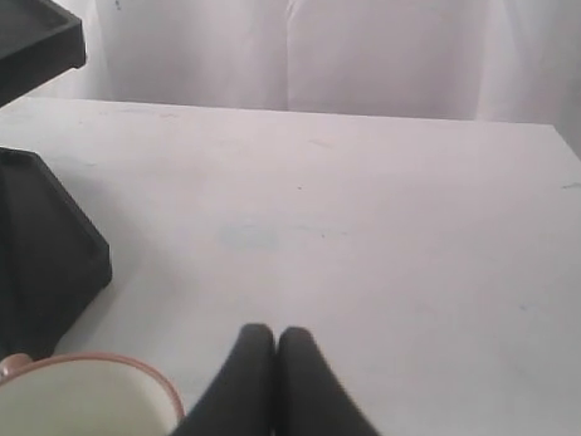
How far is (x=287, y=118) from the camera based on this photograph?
2.261ft

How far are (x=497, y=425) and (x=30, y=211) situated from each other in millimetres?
342

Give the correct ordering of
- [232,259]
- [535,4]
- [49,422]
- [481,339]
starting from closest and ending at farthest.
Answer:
[49,422]
[481,339]
[232,259]
[535,4]

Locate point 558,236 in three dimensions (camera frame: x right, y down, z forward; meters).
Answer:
(0.211, 0.015, 0.497)

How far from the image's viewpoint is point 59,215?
45.2 centimetres

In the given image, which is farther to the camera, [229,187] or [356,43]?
[356,43]

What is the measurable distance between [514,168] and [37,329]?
1.472ft

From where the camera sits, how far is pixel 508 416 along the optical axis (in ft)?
1.110

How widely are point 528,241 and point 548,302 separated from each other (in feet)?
0.246

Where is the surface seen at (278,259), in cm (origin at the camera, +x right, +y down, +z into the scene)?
(-0.9, 3.0, 45.4)

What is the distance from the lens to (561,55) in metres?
0.791

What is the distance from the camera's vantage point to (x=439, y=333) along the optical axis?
39.3 cm

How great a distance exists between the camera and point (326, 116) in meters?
0.701

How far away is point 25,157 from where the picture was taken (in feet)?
1.653

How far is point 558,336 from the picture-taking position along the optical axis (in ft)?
1.299

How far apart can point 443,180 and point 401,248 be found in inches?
5.06

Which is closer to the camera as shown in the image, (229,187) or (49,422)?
(49,422)

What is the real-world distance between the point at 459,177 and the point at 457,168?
0.018 metres

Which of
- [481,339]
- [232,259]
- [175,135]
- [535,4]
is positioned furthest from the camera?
[535,4]

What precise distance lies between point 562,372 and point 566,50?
21.60 inches

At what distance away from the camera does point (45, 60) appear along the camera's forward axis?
31.3 cm

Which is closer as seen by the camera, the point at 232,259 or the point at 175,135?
the point at 232,259

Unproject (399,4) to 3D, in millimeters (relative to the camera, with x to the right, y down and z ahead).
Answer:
(133, -262, 761)
